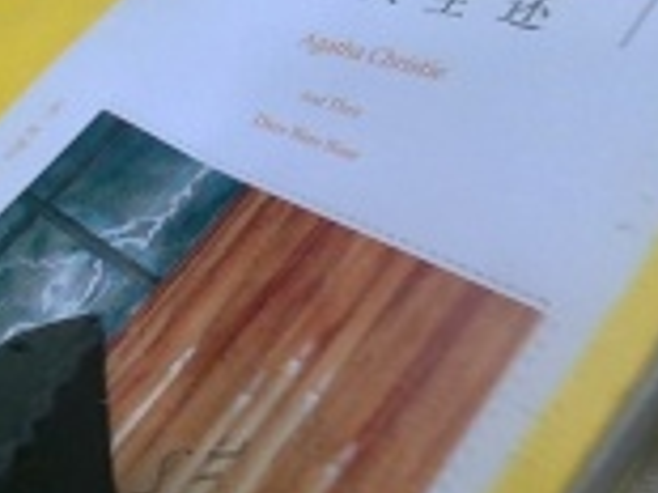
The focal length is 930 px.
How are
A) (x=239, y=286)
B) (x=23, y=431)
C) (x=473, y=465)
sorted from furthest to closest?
(x=239, y=286), (x=473, y=465), (x=23, y=431)

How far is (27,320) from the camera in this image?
0.393 feet

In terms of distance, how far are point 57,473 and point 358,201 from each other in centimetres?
5.4

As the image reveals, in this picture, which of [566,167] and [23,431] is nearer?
[23,431]

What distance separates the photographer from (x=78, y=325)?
0.298 ft

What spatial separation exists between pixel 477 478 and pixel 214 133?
63 mm

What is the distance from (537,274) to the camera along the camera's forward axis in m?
0.10

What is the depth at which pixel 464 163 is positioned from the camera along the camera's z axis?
4.48 inches

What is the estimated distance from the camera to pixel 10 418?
0.07m

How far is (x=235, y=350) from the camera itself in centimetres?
10.8

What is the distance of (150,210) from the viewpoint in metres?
0.12

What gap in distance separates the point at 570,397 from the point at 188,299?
1.89 inches

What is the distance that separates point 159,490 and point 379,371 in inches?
1.05

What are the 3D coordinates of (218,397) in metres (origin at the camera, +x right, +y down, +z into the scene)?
(-0.013, 0.017, 0.105)

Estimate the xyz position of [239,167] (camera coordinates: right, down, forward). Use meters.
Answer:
(-0.012, -0.010, 0.125)

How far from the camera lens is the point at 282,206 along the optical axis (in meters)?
0.12

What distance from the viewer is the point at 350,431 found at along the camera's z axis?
97mm

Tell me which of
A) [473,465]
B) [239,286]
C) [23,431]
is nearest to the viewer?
[23,431]

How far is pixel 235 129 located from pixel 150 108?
0.02 meters

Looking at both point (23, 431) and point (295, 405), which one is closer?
point (23, 431)

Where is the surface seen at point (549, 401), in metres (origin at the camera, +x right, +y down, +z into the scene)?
(0.022, 0.016, 0.093)

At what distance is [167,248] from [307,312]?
0.02 m

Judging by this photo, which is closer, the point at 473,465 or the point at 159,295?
the point at 473,465
